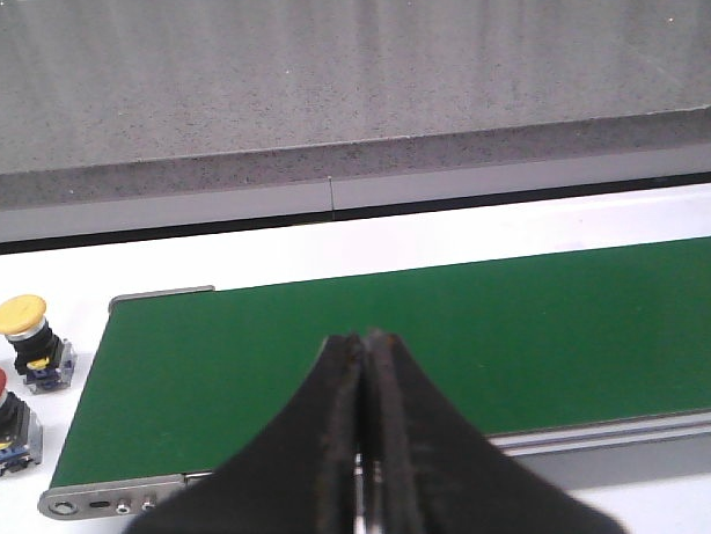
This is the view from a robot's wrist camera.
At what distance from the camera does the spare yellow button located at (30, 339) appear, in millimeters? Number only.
426
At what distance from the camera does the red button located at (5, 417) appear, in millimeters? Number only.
384
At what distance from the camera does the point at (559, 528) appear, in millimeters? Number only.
57
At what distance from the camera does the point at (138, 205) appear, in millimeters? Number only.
581
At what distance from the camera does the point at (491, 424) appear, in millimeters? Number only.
332
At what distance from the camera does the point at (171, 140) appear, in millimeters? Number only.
565
